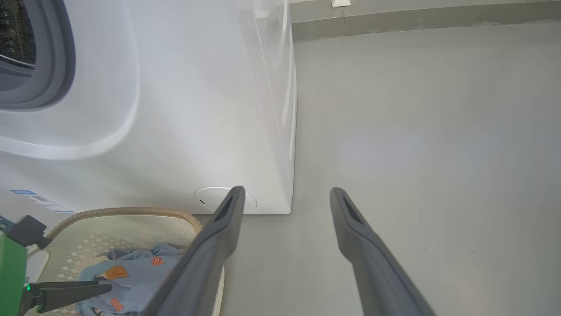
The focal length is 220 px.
estimated 3D distance, the point at x=268, y=228 to the point at x=241, y=133 (cm): 24.0
nearer to lens (the point at x=431, y=36 / the point at x=250, y=278): point at x=250, y=278
closest to lens, the point at x=484, y=176 or the point at x=302, y=298: point at x=302, y=298
camera range to the point at x=241, y=133 (cm): 22.9
direct distance the point at x=484, y=176–the point at x=250, y=278 (cm): 47.3
the point at x=268, y=228 depth (from camera) (cm): 40.8
the point at x=431, y=36 to the point at x=302, y=298 dist (cm): 91.5
